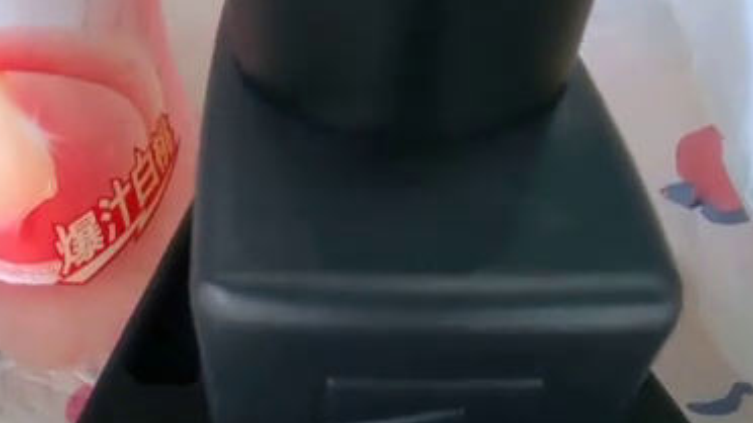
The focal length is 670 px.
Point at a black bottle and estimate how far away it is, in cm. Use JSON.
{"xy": [436, 286], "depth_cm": 5.2}
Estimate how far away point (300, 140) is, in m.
0.061
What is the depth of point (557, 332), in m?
0.053
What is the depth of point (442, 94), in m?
0.059
